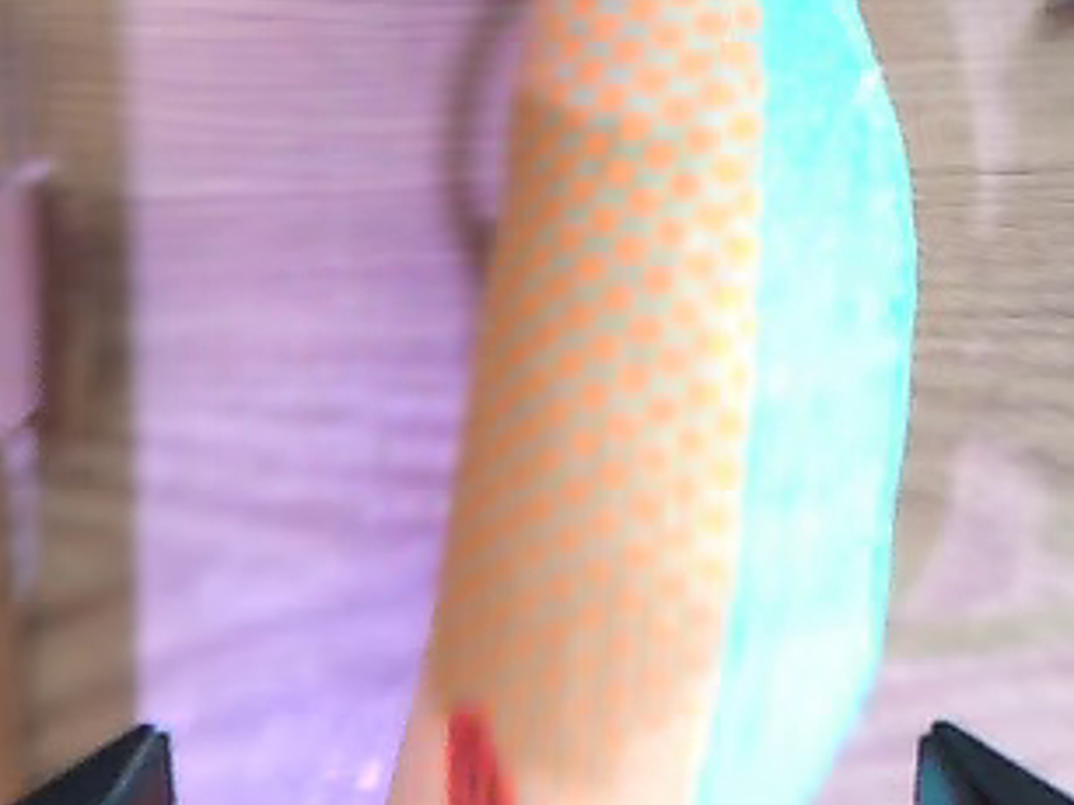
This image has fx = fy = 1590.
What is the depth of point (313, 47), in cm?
22.6
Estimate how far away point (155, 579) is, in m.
0.23
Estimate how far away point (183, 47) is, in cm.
22.9
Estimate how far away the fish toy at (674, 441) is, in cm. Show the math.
Physical span ≈ 4.9 cm
Edges: (469, 409), (901, 477)
Span in pixels = sqrt((901 - 469)^2 + (477 - 409)^2) = 437 px
Distance from the camera = focal length * physical span / span in pixels = 1590 * 4.9 / 437 = 17.8 cm
